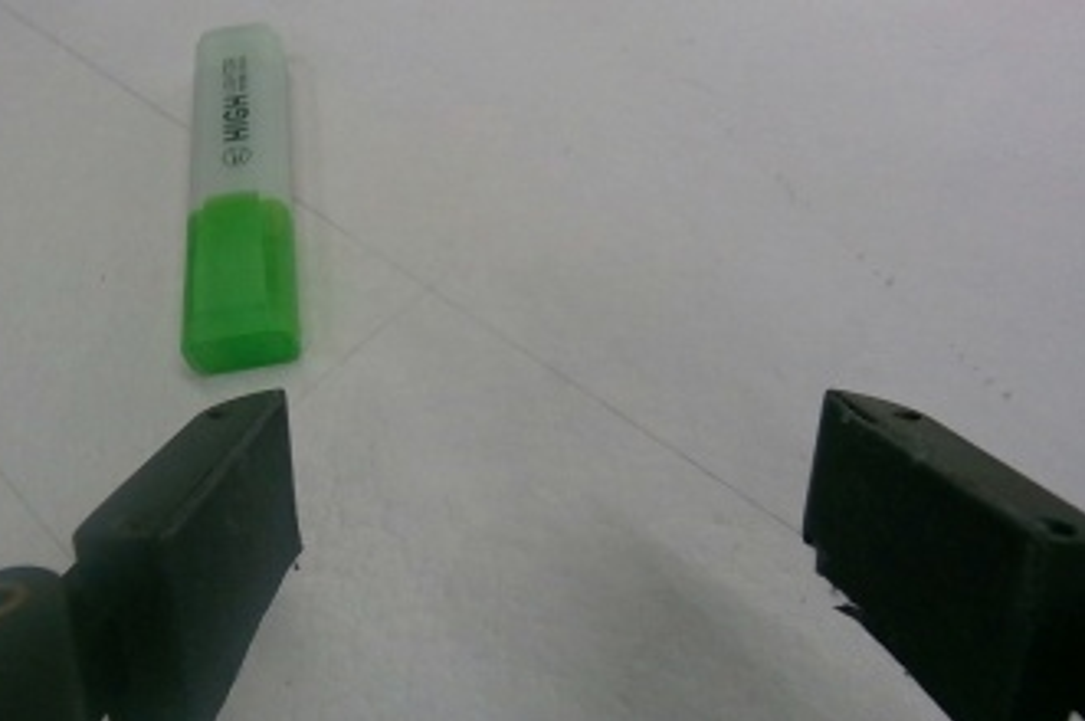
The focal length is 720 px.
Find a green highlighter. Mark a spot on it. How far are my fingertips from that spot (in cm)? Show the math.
Where the fingertips would meet: pixel (543, 434), depth ≈ 11.2 cm
Green highlighter: pixel (240, 267), depth ≈ 15.5 cm
Ahead = object depth - fingertip depth = 15.5 - 11.2 = 4.3 cm
Right of the fingertips ≈ -6.2 cm
Down from the fingertips ≈ -3.4 cm
Distance = sqrt(ahead^2 + right^2 + down^2) = sqrt(4.3^2 + (-6.2)^2 + (-3.4)^2) = 8.3 cm
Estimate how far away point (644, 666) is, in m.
0.124
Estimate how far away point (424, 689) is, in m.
0.122
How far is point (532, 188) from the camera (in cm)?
18.8
